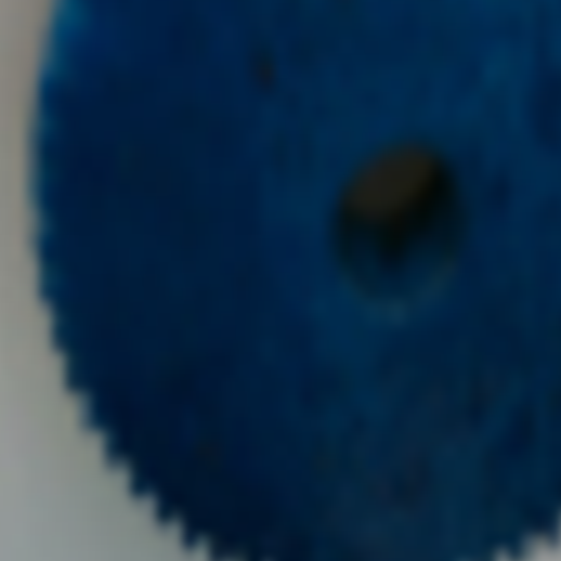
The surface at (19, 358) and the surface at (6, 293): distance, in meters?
0.016

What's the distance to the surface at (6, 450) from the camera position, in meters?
0.227

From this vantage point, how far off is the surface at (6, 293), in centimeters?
21.7

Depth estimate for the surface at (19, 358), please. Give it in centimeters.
22.1

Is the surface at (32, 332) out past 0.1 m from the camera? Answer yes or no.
Yes

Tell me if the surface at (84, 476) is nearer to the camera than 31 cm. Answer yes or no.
Yes

